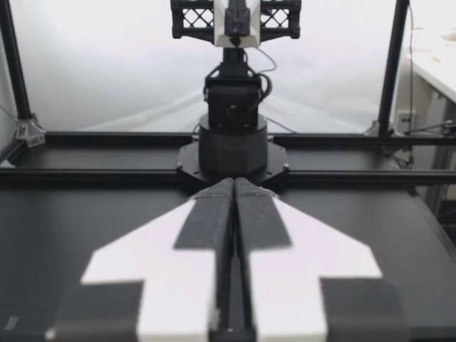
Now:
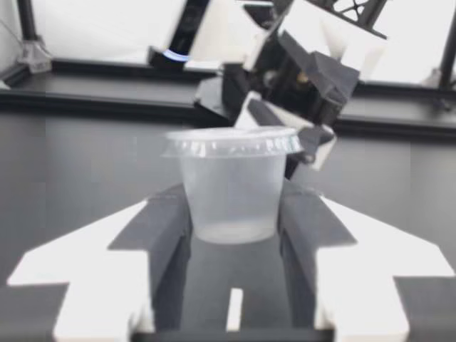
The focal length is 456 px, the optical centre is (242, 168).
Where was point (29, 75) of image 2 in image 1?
[27, 150]
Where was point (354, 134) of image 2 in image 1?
[311, 186]
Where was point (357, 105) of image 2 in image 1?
[313, 158]
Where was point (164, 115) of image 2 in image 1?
[152, 181]
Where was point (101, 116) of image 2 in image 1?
[98, 186]
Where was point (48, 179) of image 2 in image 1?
[65, 250]
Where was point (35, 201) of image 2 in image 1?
[58, 270]
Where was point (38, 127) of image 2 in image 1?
[46, 201]
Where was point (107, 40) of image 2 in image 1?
[92, 111]
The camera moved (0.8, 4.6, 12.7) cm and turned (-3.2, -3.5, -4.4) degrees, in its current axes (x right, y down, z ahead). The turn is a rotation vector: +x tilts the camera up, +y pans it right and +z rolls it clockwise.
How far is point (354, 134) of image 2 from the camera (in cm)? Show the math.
Same point in image 1: (311, 186)
Lens distortion: small
With the camera's turn undone = (311, 186) rotated by (3.2, 3.5, 4.4) degrees = (339, 167)
Shift in y = 167 - 134 = 33 px
Pixels from centre = 167 - 168 = -1 px
Depth = (focal length · move down - pixels from centre · move ahead) / shift = (456 · 4.6 - (-1) · 12.7) / 33 = (2097.6 - (-12.7)) / 33 = 2110.3 / 33 = 63.9 cm
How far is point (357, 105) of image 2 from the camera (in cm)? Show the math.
Same point in image 1: (313, 158)
Lens distortion: small
With the camera's turn undone = (313, 158) rotated by (3.2, 3.5, 4.4) degrees = (344, 139)
Shift in y = 139 - 105 = 34 px
Pixels from centre = 139 - 168 = -29 px
Depth = (focal length · move down - pixels from centre · move ahead) / shift = (456 · 4.6 - (-29) · 12.7) / 34 = (2097.6 - (-368.3)) / 34 = 2465.9 / 34 = 72.5 cm
